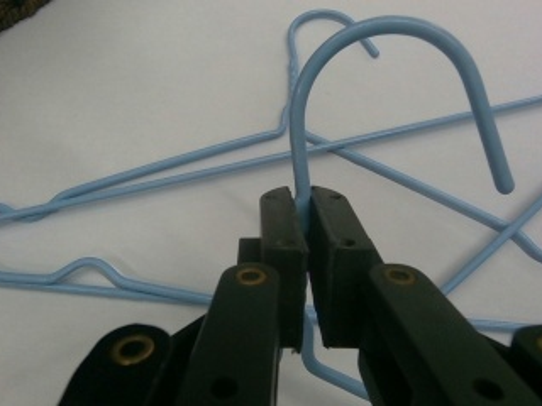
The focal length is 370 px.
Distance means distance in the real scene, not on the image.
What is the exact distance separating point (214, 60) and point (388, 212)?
14.5 centimetres

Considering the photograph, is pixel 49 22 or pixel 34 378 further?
pixel 49 22

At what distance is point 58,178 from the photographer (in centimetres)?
20.5

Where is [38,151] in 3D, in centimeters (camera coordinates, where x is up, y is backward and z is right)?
(3.0, -21.1, -13.6)

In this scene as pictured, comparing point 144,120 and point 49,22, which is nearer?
point 144,120

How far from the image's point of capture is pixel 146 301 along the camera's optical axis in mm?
181

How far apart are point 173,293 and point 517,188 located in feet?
0.634

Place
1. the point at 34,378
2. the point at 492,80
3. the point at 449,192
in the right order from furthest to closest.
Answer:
the point at 492,80 > the point at 449,192 > the point at 34,378

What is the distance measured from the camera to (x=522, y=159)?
0.695ft

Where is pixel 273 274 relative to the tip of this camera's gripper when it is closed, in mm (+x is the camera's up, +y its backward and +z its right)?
(-8, 40, -7)

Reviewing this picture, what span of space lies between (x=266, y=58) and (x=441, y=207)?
0.460 feet

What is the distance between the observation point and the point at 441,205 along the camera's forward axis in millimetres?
201

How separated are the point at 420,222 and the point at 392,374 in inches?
5.70

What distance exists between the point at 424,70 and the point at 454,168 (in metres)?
0.071

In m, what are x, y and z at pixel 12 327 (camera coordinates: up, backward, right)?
(-0.061, -0.176, -0.126)

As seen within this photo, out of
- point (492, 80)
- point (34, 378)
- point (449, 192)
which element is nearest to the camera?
point (34, 378)

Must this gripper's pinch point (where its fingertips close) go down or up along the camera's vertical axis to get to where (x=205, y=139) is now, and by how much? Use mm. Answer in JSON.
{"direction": "up", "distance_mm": 44}

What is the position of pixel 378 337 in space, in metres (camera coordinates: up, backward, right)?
(-0.026, -0.071, 0.021)

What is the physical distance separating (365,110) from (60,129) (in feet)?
0.602

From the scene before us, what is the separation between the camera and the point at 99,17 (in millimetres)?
250

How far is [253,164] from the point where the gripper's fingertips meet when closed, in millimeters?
101

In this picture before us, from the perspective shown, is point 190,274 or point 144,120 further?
point 144,120

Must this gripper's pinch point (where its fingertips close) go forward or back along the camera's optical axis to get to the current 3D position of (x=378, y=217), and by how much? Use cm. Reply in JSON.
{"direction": "forward", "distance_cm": 8.6}

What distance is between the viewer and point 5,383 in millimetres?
167

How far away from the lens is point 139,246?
0.628ft

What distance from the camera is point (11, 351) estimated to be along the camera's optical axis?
0.563 ft

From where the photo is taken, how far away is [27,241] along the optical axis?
0.628 ft
